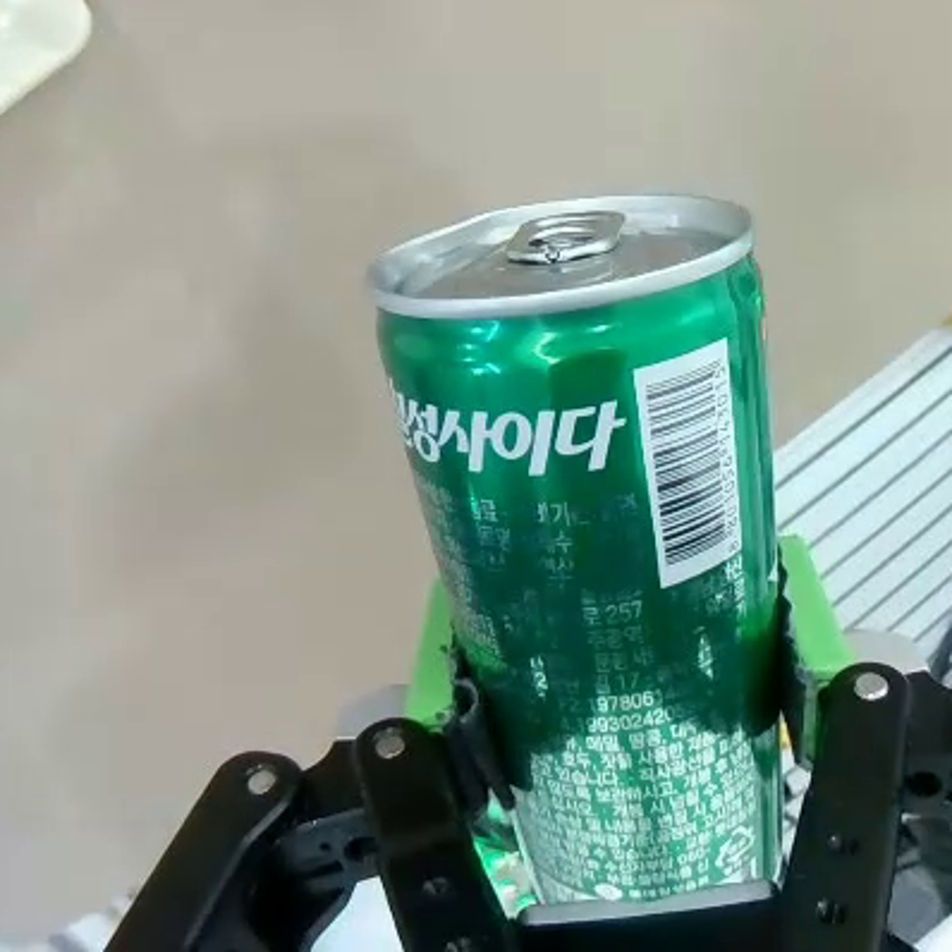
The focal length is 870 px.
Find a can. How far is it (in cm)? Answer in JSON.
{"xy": [575, 343], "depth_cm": 9.5}
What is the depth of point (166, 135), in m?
0.316
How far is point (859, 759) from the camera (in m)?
0.089
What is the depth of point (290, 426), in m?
0.358
